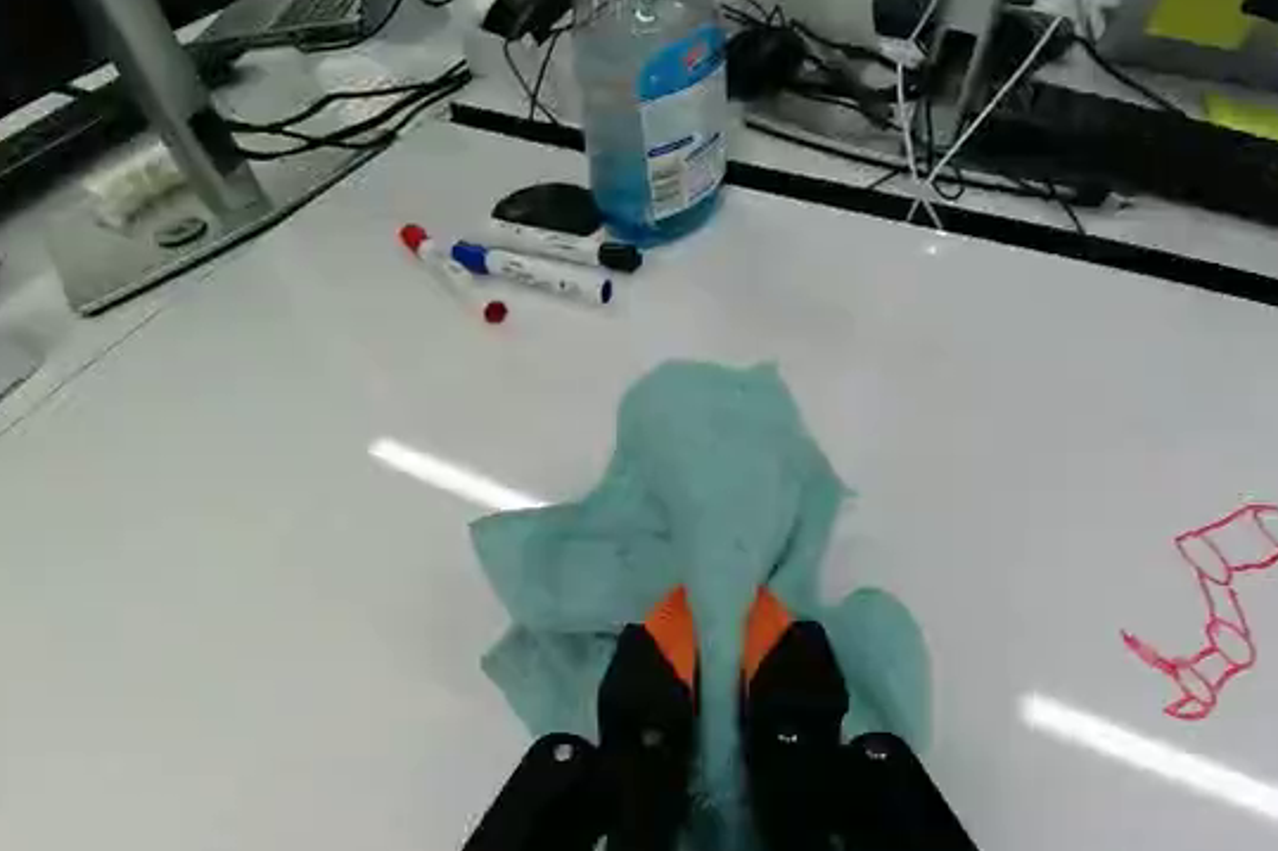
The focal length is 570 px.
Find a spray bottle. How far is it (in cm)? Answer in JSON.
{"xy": [653, 110], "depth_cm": 34.9}
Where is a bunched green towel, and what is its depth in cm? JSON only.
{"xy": [729, 477], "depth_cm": 18.5}
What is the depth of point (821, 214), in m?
0.448
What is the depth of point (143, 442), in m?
0.312
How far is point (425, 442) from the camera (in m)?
0.318
